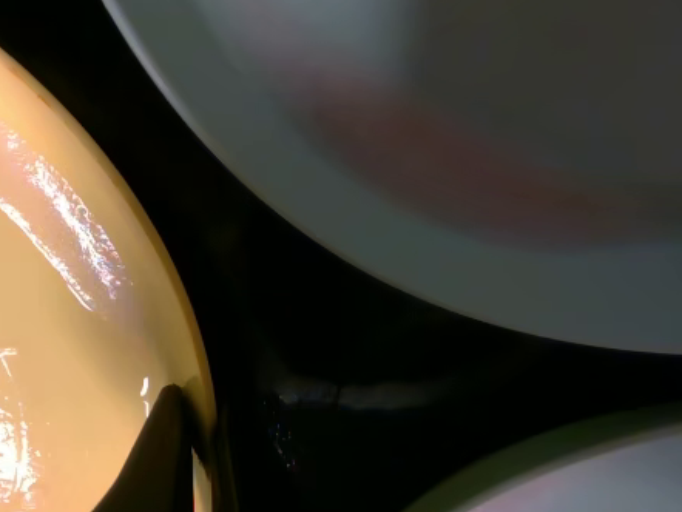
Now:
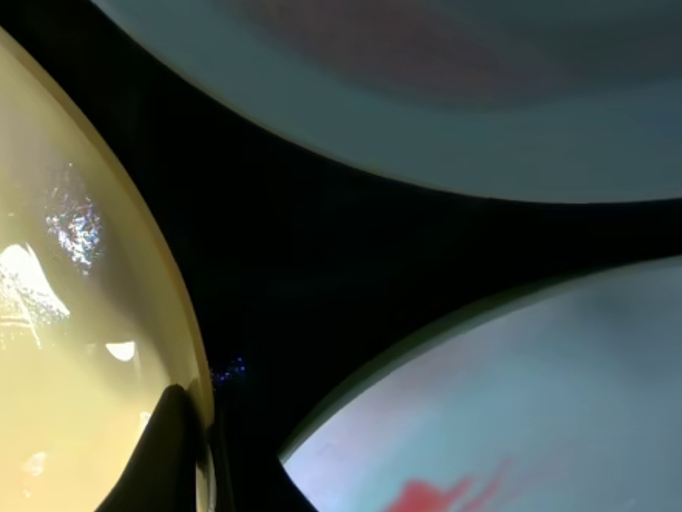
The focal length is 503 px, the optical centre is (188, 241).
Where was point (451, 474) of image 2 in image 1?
out of view
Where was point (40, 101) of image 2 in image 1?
[136, 238]
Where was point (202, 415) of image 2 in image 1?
on the gripper
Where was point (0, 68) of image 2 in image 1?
[107, 204]
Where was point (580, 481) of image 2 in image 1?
out of view
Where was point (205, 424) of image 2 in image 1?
on the gripper
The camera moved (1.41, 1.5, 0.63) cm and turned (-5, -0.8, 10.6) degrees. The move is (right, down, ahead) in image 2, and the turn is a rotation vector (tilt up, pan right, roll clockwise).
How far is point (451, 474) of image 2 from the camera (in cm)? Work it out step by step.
In image 1: out of view, so can't triangulate
Estimated depth ≈ 10.3 cm
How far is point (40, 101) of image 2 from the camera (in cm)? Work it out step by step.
In image 1: (136, 238)
Lens distortion: small
Corrected for the turn = (136, 238) rotated by (5, 0.8, -10.6) degrees = (139, 203)
Parallax in y = 203 - 101 = 102 px
Pixels from centre = 203 - 241 = -38 px
Depth = (focal length * move down - pixels from centre * move ahead) / parallax = (503 * 1.5 - (-38) * 0.63) / 102 = (754.5 - (-23.94)) / 102 = 778.44 / 102 = 7.6 cm
